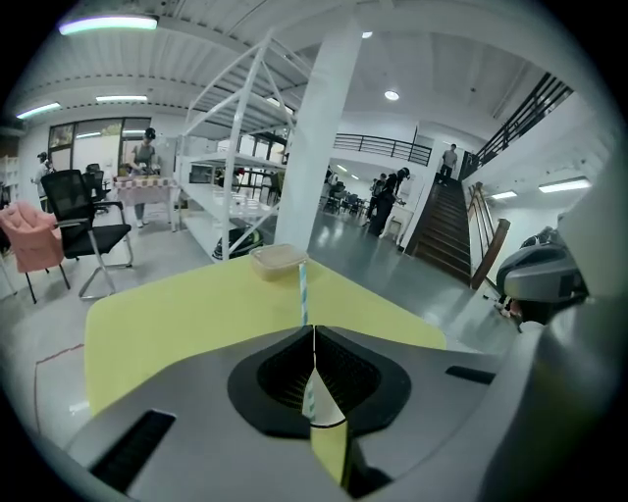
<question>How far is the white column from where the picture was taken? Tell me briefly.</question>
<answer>Around 0.92 metres.</answer>
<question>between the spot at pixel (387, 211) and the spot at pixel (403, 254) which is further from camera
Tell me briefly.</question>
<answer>That would be the spot at pixel (387, 211).</answer>
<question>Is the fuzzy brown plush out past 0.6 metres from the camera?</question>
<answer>I can't spot any fuzzy brown plush.</answer>
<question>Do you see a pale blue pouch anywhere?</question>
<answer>No</answer>
